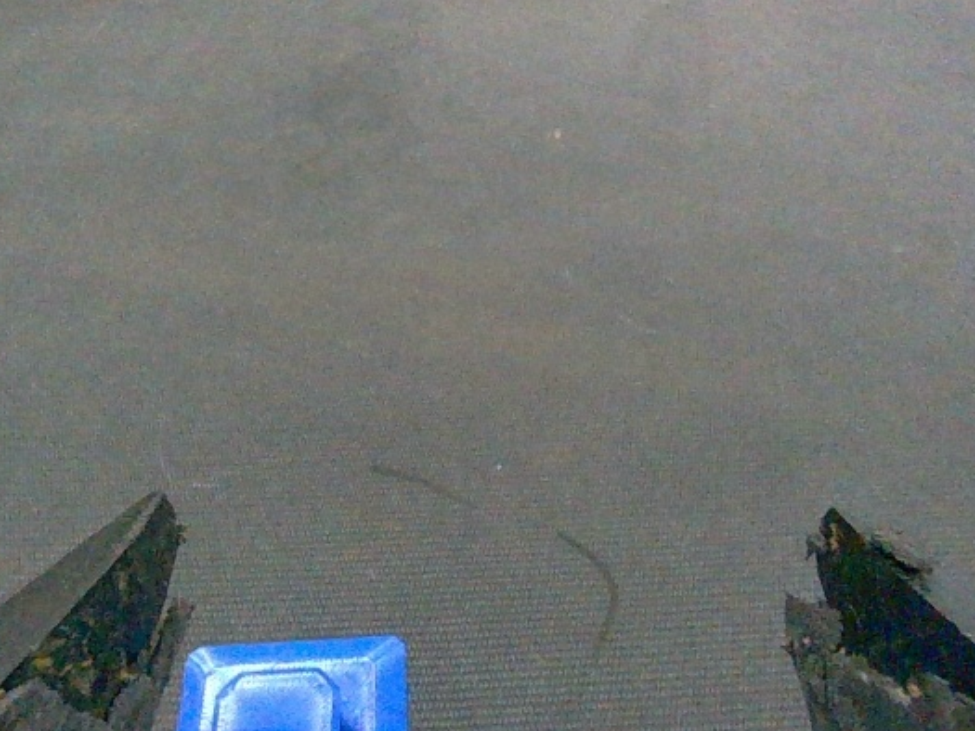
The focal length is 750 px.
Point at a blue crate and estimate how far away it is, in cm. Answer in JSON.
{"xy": [279, 715], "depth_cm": 12.7}
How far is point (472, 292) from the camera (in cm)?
33.4
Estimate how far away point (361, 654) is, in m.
0.144
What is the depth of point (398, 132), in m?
0.434
